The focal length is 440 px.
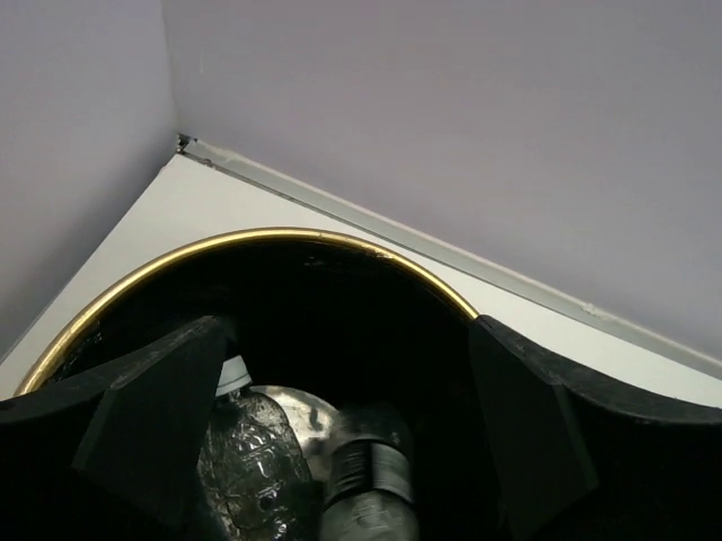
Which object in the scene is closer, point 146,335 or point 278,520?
point 146,335

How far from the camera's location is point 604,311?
63.5 cm

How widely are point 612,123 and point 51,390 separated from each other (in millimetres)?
484

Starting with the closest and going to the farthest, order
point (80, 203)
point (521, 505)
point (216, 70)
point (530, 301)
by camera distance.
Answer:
1. point (521, 505)
2. point (80, 203)
3. point (216, 70)
4. point (530, 301)

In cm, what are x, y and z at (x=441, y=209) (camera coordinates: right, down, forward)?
(10.1, -8.8, 57.4)

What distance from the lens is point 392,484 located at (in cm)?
28.6

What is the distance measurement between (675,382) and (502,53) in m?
0.493

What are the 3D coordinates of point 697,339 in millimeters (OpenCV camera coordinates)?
(479, 90, 626)

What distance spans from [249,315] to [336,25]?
310 mm

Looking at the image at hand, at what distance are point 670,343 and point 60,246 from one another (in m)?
0.791

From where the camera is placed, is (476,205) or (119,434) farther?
(476,205)

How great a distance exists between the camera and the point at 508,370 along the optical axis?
11.5cm

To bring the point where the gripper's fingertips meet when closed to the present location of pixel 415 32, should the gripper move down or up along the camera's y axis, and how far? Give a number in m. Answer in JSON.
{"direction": "up", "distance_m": 0.246}

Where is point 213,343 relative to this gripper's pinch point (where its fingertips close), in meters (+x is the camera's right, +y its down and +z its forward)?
(-0.043, 0.005, -0.008)

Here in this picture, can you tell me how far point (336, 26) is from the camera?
16.81 inches

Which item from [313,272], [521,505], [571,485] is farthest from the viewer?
[313,272]

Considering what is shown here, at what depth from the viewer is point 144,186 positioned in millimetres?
561

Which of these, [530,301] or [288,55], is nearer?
[288,55]

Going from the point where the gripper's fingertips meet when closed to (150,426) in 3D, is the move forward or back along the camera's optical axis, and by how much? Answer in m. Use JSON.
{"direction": "back", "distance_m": 0.051}

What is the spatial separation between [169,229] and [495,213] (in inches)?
15.43

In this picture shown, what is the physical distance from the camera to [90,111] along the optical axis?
411 mm

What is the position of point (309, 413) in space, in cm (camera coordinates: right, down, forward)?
(-4.4, 11.0, 35.5)

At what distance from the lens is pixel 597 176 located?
473 mm

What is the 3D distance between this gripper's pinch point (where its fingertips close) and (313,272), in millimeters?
107

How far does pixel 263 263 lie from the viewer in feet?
0.781

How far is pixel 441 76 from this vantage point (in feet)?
1.433

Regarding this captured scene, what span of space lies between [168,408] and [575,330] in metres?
0.586
